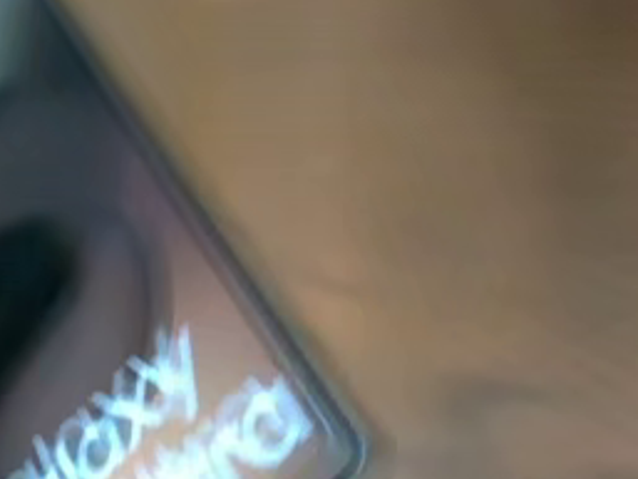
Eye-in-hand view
How far from the camera would you say the spot at pixel x=462, y=323 is? (in millimeters)
=> 356 mm
Estimate how far the spot at pixel x=440, y=363 lies from the spot at pixel x=85, y=249 in the physical scene. (in millimeters)
=> 256 mm
Please determine whether the spot at pixel x=445, y=271 is closer to the camera than the spot at pixel x=85, y=249. (yes/no)
=> no
Tell me the distance from the viewpoint to the spot at pixel x=440, y=363. (in millimeters)
=> 381 mm
